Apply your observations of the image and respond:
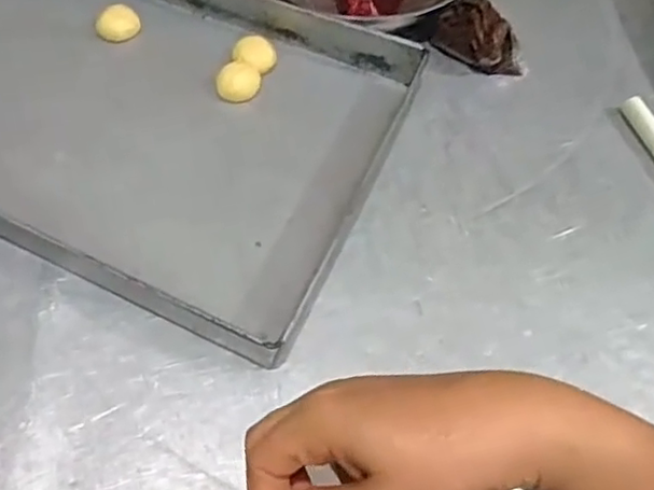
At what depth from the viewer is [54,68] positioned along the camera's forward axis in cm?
69.3

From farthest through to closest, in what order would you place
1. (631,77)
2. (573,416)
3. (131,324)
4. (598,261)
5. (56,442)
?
1. (631,77)
2. (598,261)
3. (131,324)
4. (56,442)
5. (573,416)

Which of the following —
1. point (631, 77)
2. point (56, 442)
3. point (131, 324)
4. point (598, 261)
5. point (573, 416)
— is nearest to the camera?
point (573, 416)

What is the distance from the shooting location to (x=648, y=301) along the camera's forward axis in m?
0.624

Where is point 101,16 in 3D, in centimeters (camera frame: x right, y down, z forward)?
(-25.4, -25.9, 73.3)

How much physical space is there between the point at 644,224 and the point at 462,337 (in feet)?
0.703

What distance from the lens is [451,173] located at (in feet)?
2.167

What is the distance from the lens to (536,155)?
0.697 metres

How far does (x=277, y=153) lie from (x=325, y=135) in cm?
5.3

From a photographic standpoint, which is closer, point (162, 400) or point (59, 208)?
point (162, 400)

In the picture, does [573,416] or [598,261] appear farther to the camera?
[598,261]

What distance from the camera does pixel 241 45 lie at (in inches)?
28.62

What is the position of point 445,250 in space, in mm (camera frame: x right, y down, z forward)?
(101, 4, 620)

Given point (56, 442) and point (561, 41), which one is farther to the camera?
point (561, 41)

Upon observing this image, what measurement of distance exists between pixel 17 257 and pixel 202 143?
0.210 metres

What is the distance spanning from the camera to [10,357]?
53.5cm

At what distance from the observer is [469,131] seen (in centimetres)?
70.0

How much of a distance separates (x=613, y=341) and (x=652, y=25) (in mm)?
411

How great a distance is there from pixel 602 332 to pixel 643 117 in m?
0.246

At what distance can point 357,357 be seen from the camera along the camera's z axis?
0.564 meters

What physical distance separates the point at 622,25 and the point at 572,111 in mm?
155

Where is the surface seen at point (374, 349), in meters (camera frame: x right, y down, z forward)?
(0.036, 0.084, 0.570)

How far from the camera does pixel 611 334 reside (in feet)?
1.980
